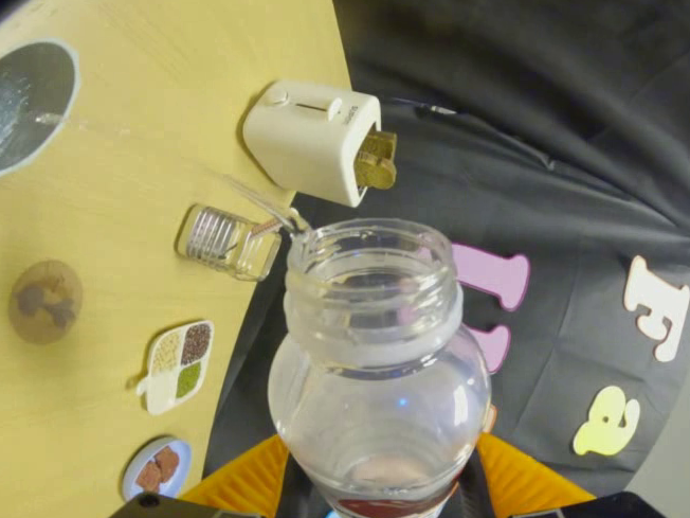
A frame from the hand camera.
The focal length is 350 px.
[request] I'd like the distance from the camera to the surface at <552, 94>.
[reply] Somewhere near 712 millimeters.
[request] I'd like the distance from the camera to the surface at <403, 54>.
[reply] Somewhere near 788 millimeters.
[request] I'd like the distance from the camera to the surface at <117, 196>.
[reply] Somewhere near 288 millimeters.
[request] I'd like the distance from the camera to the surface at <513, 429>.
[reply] Somewhere near 715 millimeters.
